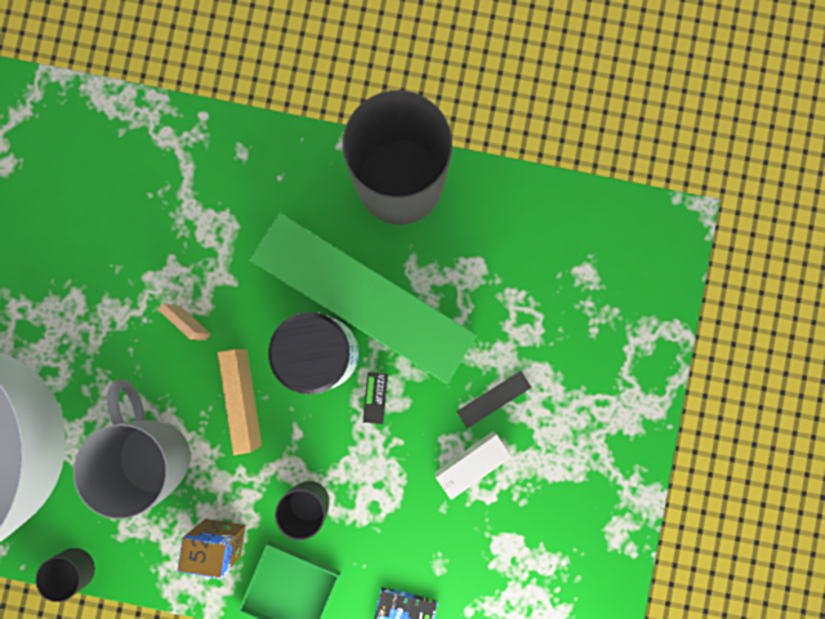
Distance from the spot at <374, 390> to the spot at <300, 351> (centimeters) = 11.6
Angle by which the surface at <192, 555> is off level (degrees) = 0
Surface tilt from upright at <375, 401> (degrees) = 90
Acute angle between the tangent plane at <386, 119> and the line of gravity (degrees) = 1
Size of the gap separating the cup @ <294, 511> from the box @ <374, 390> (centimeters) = 7.6
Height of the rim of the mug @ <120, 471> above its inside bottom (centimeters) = 9.0
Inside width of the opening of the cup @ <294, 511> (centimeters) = 4.4
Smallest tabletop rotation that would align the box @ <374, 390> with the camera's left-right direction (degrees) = 84
